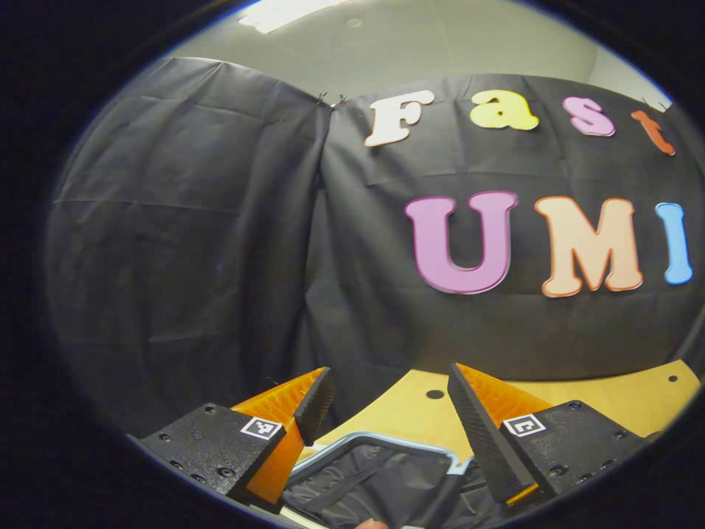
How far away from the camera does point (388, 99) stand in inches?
29.34

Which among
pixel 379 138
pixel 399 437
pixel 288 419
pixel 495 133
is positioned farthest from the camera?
pixel 379 138

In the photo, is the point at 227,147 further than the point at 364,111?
No

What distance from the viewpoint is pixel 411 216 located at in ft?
2.230

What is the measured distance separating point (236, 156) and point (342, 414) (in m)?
1.219

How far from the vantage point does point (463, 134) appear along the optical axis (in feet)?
1.895

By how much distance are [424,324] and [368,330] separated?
0.707ft

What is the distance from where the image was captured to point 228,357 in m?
0.604

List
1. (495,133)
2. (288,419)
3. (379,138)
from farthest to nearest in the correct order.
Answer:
(379,138), (495,133), (288,419)

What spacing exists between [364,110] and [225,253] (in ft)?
2.740

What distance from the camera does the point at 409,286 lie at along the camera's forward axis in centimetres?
70.1

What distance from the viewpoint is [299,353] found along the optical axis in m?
0.810

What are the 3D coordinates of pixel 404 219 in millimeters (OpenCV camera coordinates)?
(159, -162, 709)

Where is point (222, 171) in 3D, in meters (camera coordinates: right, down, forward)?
(-0.409, -0.318, 0.591)

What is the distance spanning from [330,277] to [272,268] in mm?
222

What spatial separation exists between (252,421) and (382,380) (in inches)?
34.43

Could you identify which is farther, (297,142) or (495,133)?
(297,142)

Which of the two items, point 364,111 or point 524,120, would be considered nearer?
point 524,120

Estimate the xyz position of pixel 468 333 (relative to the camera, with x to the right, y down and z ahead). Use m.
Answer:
(0.339, 0.233, 0.605)

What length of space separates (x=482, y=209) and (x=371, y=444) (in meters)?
0.697

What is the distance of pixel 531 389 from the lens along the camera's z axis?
0.433 metres

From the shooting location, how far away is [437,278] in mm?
652

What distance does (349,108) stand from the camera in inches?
33.34
